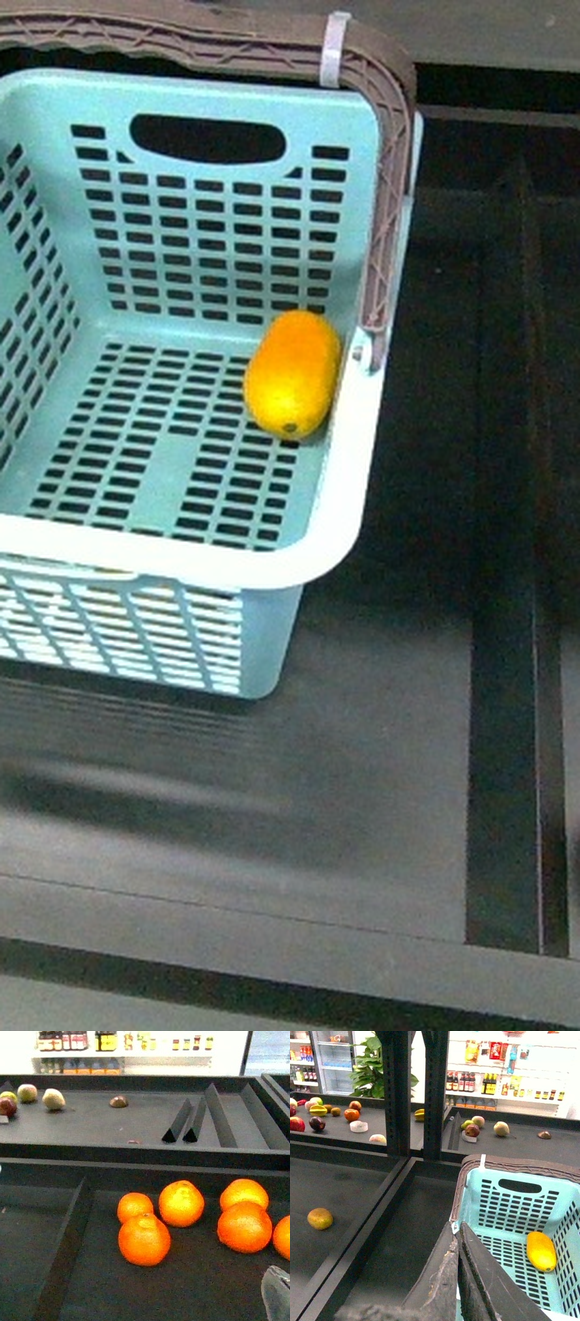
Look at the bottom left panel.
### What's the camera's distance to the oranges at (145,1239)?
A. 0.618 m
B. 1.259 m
A. 0.618 m

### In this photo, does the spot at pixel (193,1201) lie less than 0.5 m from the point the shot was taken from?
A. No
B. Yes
A. No

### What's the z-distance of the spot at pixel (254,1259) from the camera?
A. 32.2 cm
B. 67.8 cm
B. 67.8 cm

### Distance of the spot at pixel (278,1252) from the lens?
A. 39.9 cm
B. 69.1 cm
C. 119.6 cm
B. 69.1 cm

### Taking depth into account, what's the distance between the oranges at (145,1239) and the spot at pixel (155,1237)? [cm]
1.9 cm

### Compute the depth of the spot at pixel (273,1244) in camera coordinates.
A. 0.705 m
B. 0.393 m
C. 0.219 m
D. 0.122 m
A. 0.705 m

